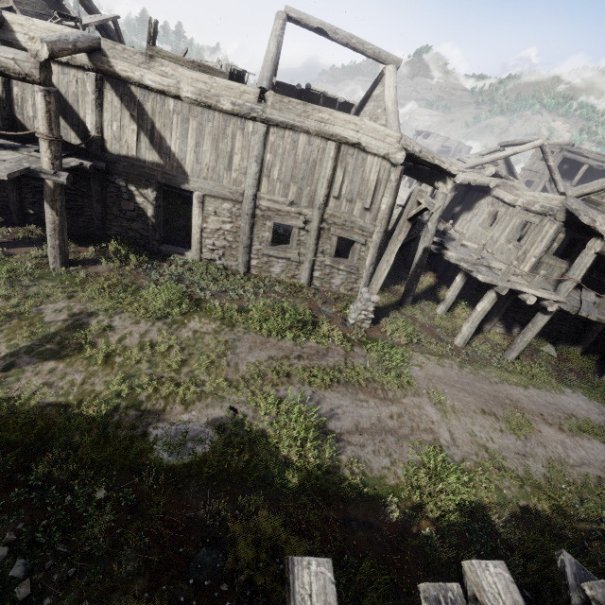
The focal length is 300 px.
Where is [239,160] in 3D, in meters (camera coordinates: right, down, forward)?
(-2.05, -4.63, 9.85)

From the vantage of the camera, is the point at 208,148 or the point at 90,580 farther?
the point at 208,148

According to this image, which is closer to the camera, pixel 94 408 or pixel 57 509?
pixel 57 509

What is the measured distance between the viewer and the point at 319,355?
8523 millimetres

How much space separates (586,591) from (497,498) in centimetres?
300

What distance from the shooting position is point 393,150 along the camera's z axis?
9992mm

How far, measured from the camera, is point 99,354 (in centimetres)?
647

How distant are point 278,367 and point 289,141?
281 inches

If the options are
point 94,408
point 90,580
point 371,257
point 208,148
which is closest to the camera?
point 90,580

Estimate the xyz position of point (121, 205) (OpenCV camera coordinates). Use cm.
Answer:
(-604, -323, 1009)

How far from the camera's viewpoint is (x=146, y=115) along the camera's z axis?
9094 millimetres

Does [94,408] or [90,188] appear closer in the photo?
[94,408]

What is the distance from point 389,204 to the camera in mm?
10836

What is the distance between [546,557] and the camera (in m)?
5.75

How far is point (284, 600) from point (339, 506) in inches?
64.0

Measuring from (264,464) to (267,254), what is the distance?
7.54 m

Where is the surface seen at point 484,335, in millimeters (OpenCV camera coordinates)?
(8022, 1438, 13336)

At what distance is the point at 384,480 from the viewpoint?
6086mm

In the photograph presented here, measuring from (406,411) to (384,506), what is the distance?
2523 mm

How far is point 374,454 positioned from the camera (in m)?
6.45

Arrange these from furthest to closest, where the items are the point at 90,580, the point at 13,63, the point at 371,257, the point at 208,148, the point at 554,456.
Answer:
the point at 371,257
the point at 208,148
the point at 554,456
the point at 13,63
the point at 90,580

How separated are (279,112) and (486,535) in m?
11.8

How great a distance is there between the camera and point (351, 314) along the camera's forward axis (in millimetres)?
10688
